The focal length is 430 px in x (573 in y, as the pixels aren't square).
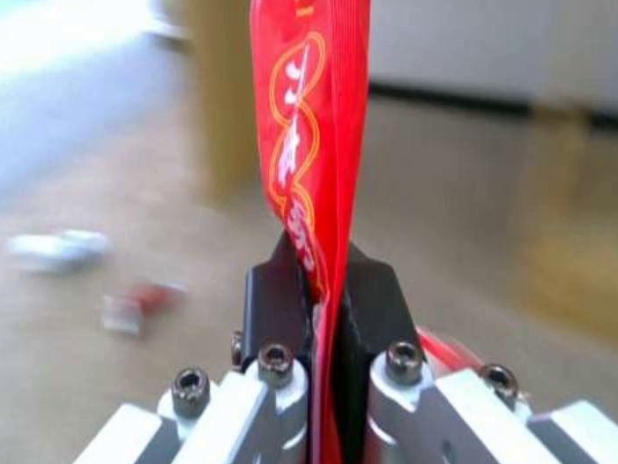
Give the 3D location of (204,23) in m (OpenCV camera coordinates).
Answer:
(-0.210, -0.310, 0.836)

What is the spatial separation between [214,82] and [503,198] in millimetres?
693

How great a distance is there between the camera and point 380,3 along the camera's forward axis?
1.316 metres

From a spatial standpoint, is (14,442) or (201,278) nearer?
(14,442)

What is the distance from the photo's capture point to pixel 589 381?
2.176ft

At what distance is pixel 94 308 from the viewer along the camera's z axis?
85.1cm

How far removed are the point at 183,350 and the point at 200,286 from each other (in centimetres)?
14.8

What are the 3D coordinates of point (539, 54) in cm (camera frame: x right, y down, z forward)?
(58.6, -34.1, 114.9)

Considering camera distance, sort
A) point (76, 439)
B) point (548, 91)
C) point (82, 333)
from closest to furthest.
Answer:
point (76, 439), point (82, 333), point (548, 91)

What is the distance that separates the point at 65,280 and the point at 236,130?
0.468m

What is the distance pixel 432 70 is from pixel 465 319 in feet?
2.368

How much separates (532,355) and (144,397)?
25.12 inches

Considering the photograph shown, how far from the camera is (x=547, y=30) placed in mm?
1125

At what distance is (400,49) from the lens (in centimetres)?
132.9

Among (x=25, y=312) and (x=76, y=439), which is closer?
(x=76, y=439)

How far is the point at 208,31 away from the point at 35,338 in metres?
0.579

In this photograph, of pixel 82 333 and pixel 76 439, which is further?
pixel 82 333

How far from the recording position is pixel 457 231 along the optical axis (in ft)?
3.126

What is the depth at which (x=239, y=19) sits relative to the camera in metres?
0.878

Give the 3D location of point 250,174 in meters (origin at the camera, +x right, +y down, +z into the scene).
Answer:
(-0.144, -0.104, 1.019)

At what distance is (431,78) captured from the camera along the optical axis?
131.4cm

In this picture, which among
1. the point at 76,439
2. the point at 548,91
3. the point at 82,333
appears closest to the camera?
the point at 76,439

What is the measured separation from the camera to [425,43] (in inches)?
50.69
